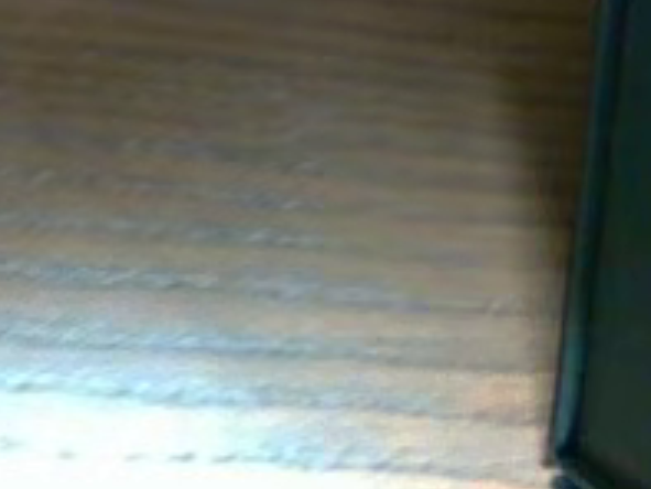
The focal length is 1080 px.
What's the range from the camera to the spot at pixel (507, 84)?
Estimated at 16 cm.
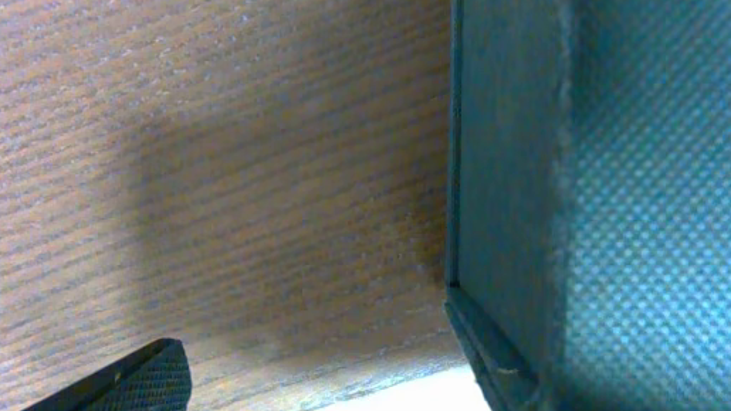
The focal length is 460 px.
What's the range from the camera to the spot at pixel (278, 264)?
Estimated at 12 cm.
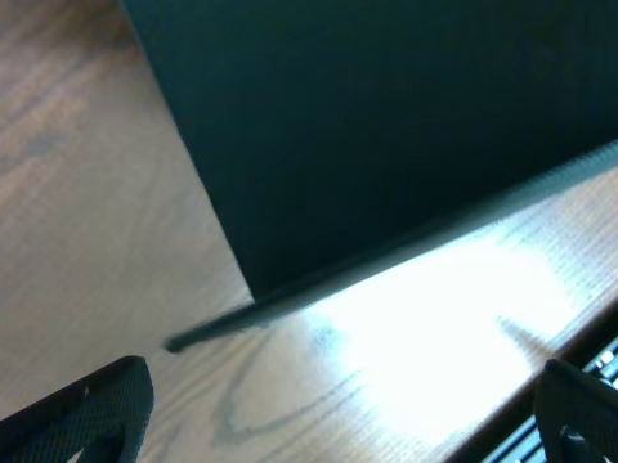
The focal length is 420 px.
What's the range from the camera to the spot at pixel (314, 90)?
Estimated at 15 cm.
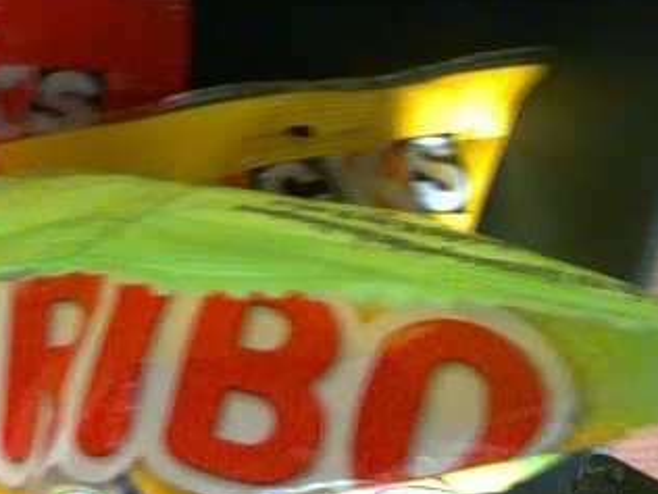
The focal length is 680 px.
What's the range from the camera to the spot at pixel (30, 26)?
Estimated at 13 cm.
